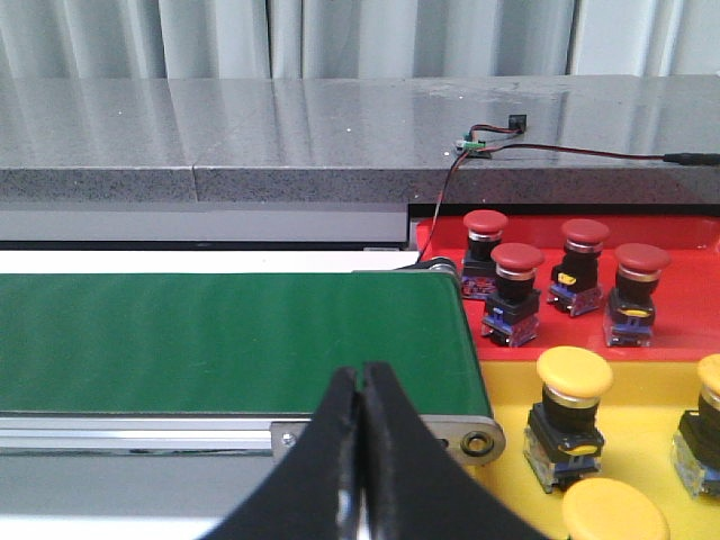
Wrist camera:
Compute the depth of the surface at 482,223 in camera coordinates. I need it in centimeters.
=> The depth is 46.2 cm.
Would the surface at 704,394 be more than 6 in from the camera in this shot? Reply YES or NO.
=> YES.
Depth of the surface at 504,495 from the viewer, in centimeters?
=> Maybe 30.7 cm.
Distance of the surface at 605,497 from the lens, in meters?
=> 0.210 m, roughly.
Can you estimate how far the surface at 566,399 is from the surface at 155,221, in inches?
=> That's roughly 18.7 in.
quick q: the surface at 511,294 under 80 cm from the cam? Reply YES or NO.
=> YES.
